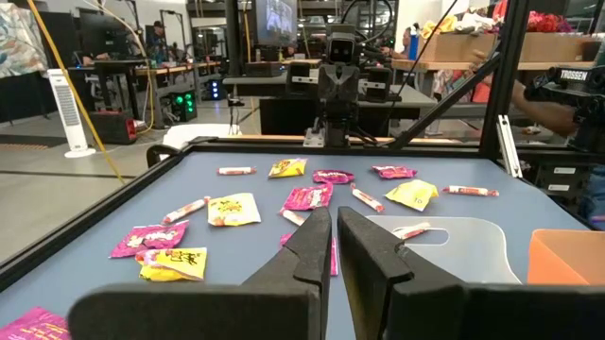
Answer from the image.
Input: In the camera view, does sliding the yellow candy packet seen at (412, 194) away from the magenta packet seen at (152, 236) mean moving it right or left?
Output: right
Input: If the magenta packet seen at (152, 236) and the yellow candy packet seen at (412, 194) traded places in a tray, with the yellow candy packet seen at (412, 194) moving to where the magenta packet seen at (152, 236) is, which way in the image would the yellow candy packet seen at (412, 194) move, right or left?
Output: left
